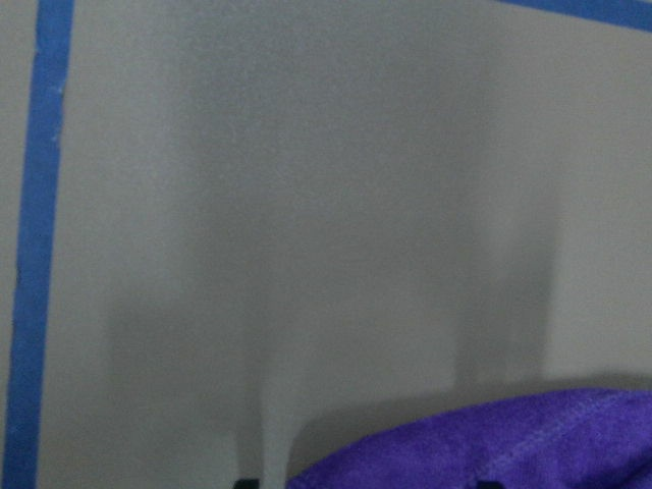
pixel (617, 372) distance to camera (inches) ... 7.0
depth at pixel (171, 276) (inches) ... 5.9
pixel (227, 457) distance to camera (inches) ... 6.2
